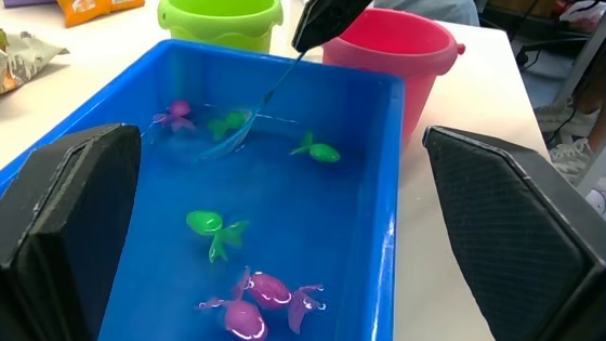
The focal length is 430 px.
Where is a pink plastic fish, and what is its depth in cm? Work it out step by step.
Location: (172, 118)
Endpoints: (154, 121), (188, 114)
Span in pixels = √((188 - 154)² + (121 - 114)²) = 35 px
Real span ≈ 2.9 cm
Distance = focal length · real span / span in pixels = 430 · 2.9 / 35 = 35.6 cm
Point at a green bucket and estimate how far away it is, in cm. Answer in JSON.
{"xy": [209, 7], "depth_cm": 43.8}
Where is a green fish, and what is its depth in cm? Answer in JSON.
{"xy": [207, 223], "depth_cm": 25.8}
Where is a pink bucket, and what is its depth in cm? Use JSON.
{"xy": [402, 44], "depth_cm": 38.9}
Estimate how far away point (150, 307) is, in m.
0.218
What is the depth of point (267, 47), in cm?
39.4
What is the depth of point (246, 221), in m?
0.266
